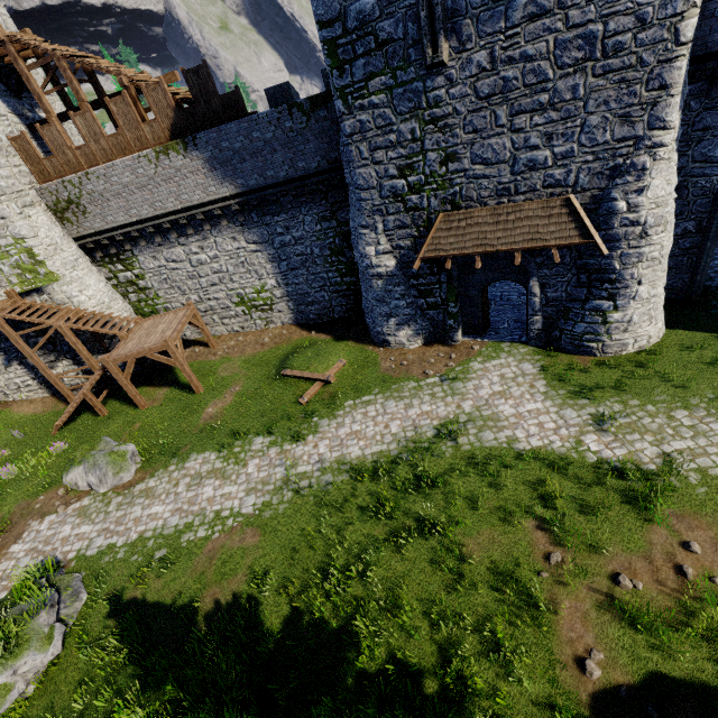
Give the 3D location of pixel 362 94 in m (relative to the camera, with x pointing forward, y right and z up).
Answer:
(12.02, 0.13, 8.85)

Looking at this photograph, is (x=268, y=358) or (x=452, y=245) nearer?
(x=452, y=245)

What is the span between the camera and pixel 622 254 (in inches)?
458

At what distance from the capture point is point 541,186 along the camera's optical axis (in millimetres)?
11727

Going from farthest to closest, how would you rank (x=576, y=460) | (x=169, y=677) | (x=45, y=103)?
(x=45, y=103) > (x=576, y=460) > (x=169, y=677)

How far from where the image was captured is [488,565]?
883 cm

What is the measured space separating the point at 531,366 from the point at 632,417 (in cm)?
373

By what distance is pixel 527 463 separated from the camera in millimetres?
10750

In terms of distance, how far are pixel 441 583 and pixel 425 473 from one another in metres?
3.19

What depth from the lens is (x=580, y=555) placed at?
8.51 meters

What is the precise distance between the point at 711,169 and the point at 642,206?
4.36 m

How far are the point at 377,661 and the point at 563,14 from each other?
16.3 metres

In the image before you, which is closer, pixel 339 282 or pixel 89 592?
pixel 89 592

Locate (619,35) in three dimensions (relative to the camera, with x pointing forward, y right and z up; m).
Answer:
(9.11, 6.62, 8.21)

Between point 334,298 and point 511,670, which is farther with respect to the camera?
point 334,298

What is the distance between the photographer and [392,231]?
47.9 feet

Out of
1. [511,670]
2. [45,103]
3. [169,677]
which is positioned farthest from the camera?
[45,103]

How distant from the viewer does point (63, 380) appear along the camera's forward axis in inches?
801

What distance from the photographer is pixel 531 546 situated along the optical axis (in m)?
8.93

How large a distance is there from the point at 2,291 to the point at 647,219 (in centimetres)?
2748

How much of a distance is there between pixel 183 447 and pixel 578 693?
573 inches

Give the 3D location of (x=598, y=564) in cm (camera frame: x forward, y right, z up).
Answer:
(827, 552, -474)

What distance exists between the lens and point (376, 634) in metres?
8.27
